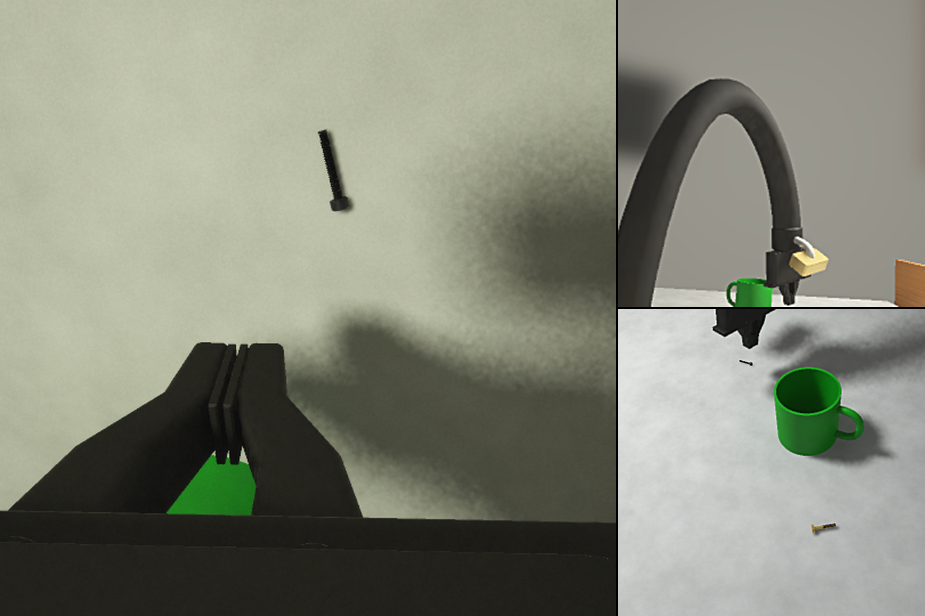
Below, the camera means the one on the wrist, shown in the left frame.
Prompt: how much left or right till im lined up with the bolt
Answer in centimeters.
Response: Right: 2.3 cm.

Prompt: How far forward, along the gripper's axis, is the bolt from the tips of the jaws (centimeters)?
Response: 5.6 cm.

